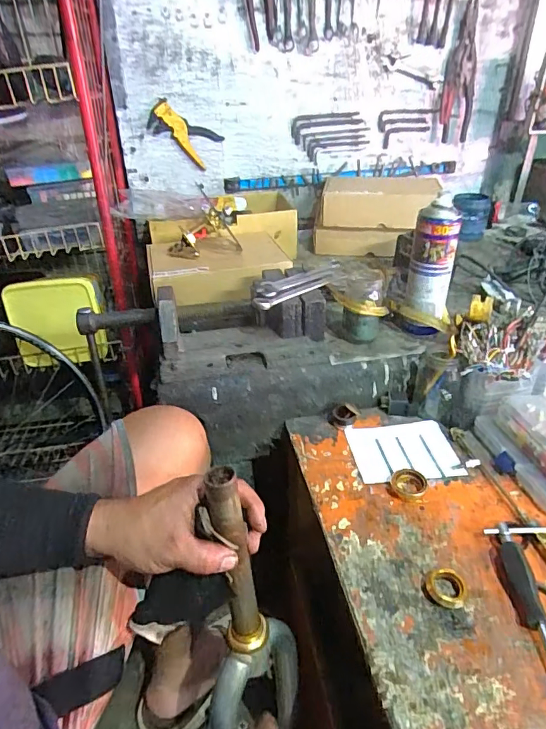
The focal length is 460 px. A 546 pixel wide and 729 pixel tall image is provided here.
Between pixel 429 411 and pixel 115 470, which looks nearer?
pixel 115 470

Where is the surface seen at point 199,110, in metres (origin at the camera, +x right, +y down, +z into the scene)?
(-0.173, -0.596, 1.088)

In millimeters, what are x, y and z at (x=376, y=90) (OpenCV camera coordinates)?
(257, -676, 1146)

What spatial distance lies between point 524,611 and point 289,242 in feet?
2.780

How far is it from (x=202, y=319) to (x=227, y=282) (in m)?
0.140

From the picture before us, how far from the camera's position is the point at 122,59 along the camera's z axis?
1015mm

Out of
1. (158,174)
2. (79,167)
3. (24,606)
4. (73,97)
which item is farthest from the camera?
(158,174)

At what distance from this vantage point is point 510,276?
0.968 m

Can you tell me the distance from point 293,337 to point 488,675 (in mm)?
466

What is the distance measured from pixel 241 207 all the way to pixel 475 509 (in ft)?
2.996

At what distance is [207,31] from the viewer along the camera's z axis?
3.400 feet

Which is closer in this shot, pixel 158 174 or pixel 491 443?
pixel 491 443

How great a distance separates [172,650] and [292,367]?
472 mm

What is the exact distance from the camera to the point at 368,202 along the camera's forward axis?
1.016 m

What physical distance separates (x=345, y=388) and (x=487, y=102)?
946 millimetres

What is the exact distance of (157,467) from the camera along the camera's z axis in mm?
528

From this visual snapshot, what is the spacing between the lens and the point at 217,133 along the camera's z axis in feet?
3.679

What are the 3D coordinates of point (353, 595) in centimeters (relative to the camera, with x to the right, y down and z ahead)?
(8.2, 23.6, 47.4)

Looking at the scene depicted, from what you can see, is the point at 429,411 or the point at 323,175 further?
the point at 323,175

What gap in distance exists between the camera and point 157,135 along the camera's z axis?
1.083 m

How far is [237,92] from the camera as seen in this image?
1090mm

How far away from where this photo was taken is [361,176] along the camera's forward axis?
1211 mm

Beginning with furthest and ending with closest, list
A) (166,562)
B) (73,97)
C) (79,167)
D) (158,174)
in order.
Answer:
1. (158,174)
2. (79,167)
3. (73,97)
4. (166,562)
